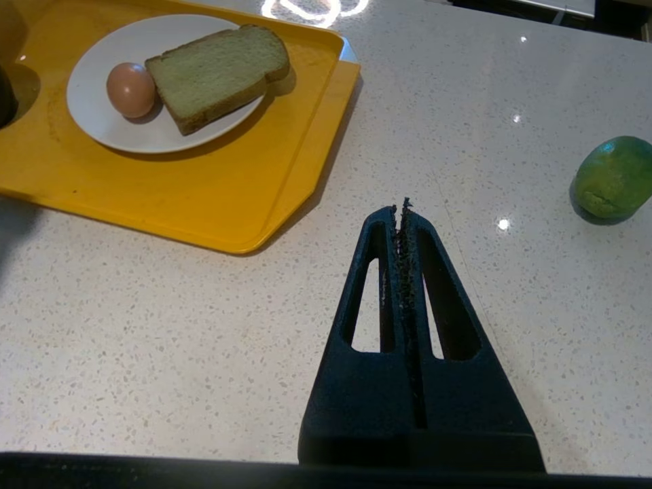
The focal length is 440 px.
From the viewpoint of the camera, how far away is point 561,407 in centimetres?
29.5

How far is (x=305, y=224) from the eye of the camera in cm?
37.3

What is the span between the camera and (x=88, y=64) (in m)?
0.46

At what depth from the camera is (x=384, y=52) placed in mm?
486

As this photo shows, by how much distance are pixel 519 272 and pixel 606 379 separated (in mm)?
100

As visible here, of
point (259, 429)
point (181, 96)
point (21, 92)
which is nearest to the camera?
point (259, 429)

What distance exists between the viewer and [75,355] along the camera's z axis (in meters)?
0.33

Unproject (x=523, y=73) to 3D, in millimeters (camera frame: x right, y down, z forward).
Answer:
(220, -191, 467)

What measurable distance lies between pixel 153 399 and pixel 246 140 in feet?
0.78

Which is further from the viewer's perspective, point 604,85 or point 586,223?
point 604,85

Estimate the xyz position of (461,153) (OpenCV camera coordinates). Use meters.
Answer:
(0.130, -0.087, 0.408)

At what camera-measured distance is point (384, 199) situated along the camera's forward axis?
0.38m

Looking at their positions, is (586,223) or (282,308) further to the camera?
(586,223)

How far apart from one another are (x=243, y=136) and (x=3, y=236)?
219 mm

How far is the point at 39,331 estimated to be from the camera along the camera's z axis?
1.099 ft

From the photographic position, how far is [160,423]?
29.9cm

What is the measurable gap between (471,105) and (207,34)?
291 mm

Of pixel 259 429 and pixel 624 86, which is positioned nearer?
pixel 259 429

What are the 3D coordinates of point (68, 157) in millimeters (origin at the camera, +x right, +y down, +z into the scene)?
(-239, -81, 419)

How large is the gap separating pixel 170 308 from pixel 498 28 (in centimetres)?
48.2

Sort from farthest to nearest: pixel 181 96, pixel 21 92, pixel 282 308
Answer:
pixel 21 92 → pixel 181 96 → pixel 282 308

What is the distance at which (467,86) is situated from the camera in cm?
45.5

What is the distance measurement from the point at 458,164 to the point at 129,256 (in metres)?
0.30
